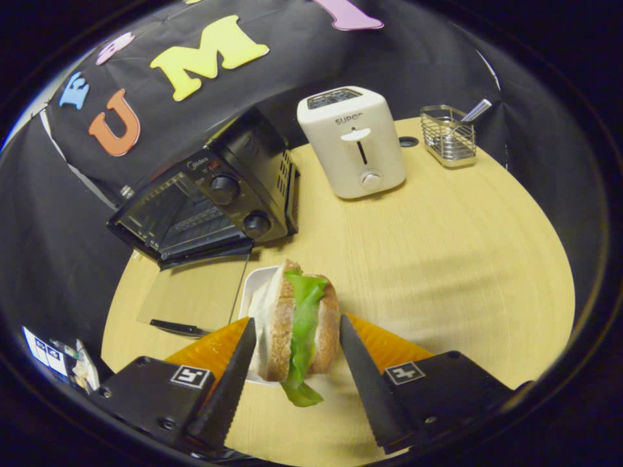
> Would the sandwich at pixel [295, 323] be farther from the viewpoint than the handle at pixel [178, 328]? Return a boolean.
false
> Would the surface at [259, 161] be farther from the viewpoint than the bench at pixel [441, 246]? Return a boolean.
true
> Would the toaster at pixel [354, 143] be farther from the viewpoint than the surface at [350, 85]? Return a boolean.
false
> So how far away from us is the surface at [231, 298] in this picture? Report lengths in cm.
about 28 centimeters
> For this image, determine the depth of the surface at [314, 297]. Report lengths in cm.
about 13 centimeters
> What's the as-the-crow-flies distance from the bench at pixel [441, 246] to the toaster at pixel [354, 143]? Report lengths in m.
about 0.17 meters
